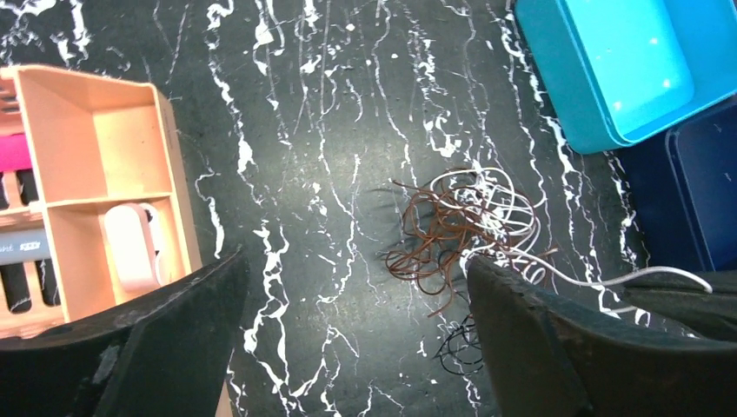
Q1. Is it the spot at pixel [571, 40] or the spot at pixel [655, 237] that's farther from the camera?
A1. the spot at pixel [655, 237]

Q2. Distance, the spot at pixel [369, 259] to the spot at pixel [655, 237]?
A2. 0.315 m

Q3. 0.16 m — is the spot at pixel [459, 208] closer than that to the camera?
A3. no

